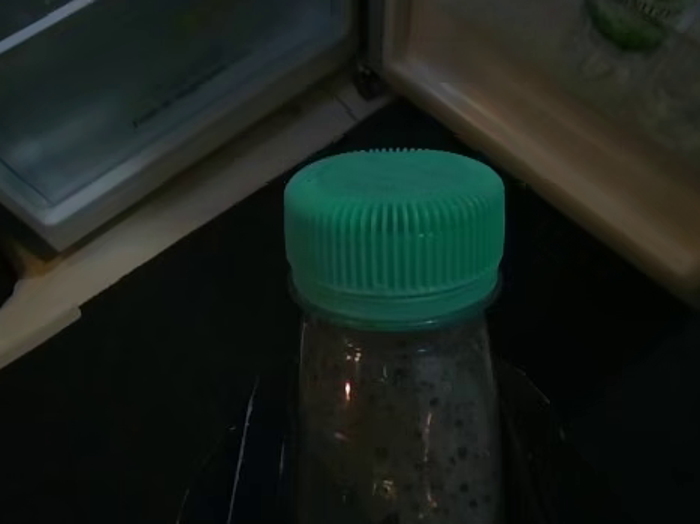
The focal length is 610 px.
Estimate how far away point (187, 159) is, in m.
0.78
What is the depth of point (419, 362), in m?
0.07
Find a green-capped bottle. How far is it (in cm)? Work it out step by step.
Position in the image: (394, 389)
Edge pixels: (300, 382), (495, 381)
Size in pixels = √((495 - 300)² + (382 - 381)²) = 195 px
Physical size ≈ 2.6 cm
Distance from the camera = focal length × physical size / size in pixels = 610 × 2.6 / 195 = 8.1 cm
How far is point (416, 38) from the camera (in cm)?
73.3
